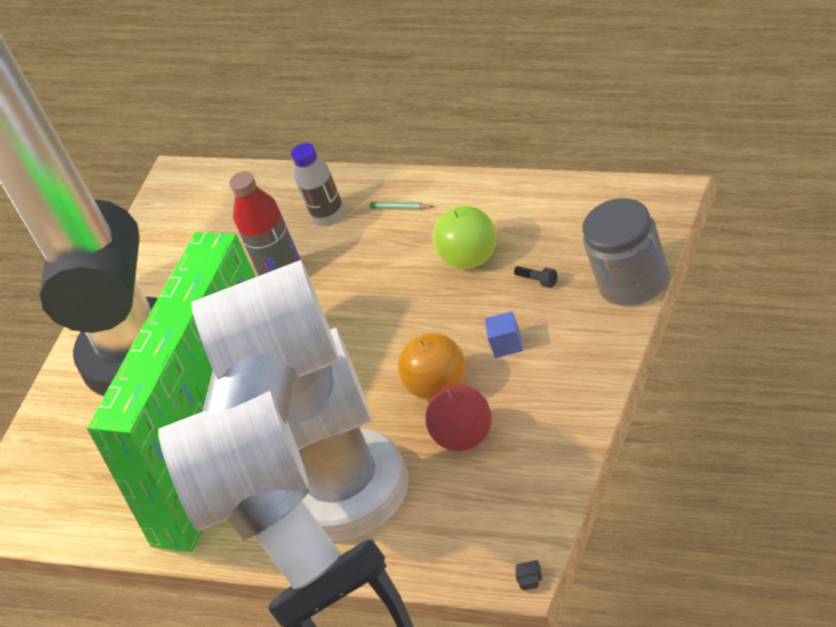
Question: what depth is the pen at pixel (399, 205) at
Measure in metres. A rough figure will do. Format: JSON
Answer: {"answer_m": 3.4}

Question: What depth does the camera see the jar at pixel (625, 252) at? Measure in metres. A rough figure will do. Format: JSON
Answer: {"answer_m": 3.1}

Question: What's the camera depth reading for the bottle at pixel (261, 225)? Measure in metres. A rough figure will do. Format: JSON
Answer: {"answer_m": 3.3}

